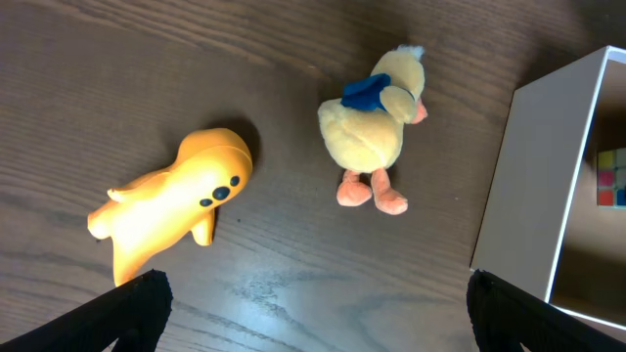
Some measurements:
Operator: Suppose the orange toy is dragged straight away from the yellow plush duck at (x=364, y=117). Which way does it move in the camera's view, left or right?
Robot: Left
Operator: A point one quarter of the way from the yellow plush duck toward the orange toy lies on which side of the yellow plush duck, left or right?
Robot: Left
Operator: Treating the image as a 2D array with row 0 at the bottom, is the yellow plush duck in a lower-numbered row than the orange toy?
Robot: No
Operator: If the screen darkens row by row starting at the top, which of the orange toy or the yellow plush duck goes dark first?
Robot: The yellow plush duck
